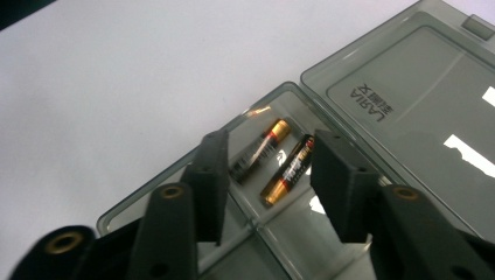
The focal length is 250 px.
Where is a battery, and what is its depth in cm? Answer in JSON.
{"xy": [287, 175], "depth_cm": 15.7}
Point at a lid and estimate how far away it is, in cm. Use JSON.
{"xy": [404, 85], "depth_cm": 17.4}
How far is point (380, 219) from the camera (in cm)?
7.0
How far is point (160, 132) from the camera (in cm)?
18.7
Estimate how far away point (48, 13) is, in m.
0.248
